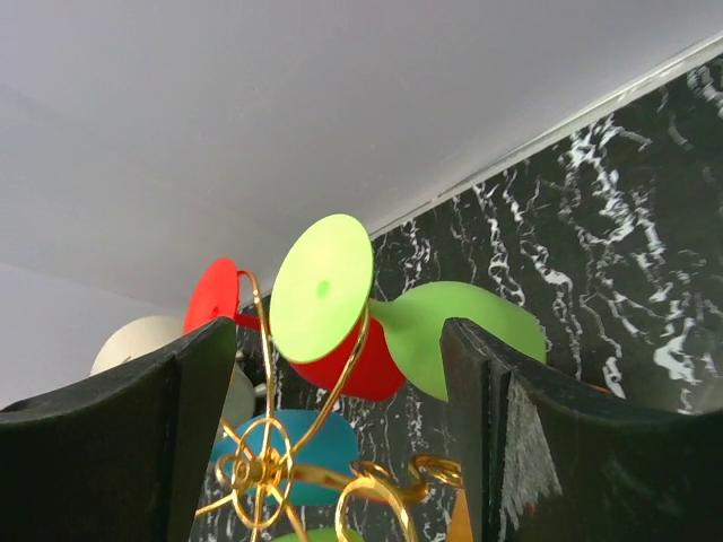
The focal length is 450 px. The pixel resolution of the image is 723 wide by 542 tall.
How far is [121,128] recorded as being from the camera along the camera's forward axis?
566 millimetres

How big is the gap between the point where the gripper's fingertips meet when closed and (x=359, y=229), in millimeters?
68

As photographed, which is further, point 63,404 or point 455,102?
point 455,102

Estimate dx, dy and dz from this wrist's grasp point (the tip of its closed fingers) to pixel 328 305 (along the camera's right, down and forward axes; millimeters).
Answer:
(-8, -3, 59)

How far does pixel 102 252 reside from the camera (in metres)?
0.81

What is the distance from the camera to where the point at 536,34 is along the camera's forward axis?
0.47 m

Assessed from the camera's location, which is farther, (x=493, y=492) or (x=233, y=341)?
(x=233, y=341)

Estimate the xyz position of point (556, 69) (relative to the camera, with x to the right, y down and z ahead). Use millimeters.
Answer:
(221, -235, 502)

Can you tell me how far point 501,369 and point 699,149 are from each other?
1.557 feet

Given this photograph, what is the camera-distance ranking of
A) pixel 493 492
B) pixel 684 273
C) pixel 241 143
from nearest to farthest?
pixel 493 492, pixel 684 273, pixel 241 143

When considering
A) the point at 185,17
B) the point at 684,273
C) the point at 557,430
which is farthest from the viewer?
the point at 185,17

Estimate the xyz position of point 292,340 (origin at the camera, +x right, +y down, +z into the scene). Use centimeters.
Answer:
(-3.4, 3.2, 21.7)

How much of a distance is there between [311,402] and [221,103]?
1.503 ft

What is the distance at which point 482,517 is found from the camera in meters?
0.10

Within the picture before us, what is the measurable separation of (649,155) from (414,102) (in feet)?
0.87

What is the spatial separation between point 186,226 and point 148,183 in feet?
0.36

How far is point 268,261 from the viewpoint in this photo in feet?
2.81

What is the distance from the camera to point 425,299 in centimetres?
25.8

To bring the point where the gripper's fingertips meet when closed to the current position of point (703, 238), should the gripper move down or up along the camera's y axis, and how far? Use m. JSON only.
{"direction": "up", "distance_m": 0.051}

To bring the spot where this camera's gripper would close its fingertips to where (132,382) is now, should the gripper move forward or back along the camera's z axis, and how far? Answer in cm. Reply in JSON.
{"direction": "back", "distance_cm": 6.4}

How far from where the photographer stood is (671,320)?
1.324 feet

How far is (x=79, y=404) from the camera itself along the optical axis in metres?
0.07

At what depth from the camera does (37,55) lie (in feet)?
1.56

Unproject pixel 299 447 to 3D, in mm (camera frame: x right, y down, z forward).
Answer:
(-34, 93, 239)

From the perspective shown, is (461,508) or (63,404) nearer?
(63,404)

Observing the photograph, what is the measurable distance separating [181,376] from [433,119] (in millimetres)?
532

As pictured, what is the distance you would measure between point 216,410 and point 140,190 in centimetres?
64.1
